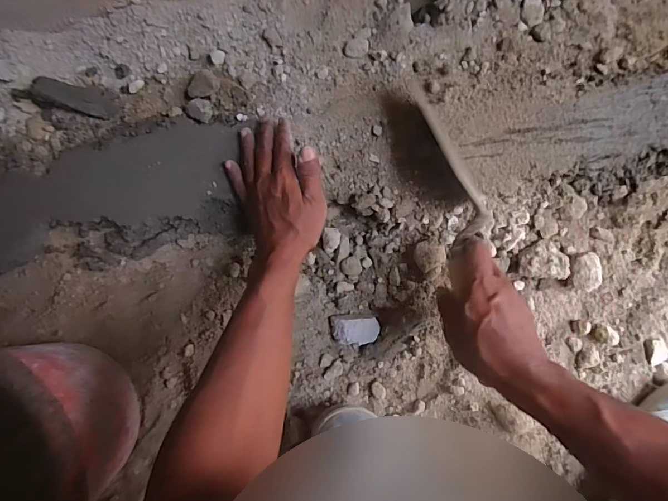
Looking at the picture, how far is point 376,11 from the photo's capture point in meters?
0.494

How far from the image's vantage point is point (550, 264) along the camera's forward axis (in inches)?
17.73

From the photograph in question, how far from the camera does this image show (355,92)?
487mm

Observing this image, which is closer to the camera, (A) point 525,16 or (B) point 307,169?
(B) point 307,169

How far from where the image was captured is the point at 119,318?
1.721ft

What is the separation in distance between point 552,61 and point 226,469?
518 millimetres

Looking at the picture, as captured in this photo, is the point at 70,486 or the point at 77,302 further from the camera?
the point at 77,302

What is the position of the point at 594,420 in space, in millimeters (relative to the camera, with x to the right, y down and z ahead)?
(175, 115, 278)

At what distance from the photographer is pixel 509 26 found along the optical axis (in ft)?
1.560

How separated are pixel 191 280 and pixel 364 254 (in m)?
0.220

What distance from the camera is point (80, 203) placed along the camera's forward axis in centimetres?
50.2

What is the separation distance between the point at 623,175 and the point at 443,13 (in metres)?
0.277

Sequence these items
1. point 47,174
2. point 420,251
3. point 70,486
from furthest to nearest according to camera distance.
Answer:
point 47,174
point 420,251
point 70,486

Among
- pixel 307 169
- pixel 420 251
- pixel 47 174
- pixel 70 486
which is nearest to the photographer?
pixel 70 486

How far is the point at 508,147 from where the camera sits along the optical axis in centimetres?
45.6

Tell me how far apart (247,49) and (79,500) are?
477mm

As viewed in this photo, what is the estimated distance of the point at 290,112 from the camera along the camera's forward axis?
484 millimetres

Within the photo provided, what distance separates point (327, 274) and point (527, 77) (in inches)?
12.55

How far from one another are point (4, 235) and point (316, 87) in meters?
0.432

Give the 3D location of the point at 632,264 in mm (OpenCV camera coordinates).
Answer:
(348, 16, 481)

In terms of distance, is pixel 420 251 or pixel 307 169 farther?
pixel 420 251

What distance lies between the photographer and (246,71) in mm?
495

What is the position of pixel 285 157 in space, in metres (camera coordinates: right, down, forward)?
(-0.051, -0.097, 0.430)
